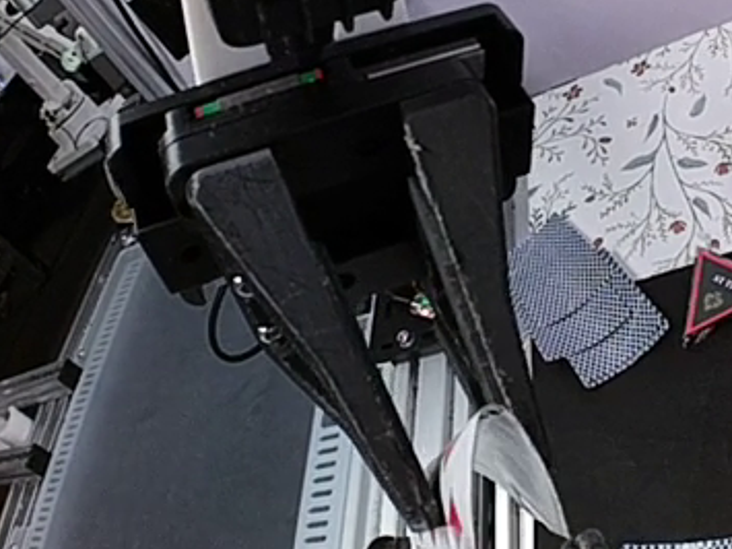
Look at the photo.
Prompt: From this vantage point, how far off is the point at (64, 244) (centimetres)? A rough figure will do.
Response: Roughly 355 centimetres.

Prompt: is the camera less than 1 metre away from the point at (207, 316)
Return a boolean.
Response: true

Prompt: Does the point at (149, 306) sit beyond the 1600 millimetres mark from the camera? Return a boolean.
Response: false

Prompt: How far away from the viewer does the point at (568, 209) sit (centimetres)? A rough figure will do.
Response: 50 centimetres from the camera.

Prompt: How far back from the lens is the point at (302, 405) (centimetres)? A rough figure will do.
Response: I'd estimate 53 centimetres.

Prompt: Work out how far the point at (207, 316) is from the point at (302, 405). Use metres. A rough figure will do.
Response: roughly 0.20 metres

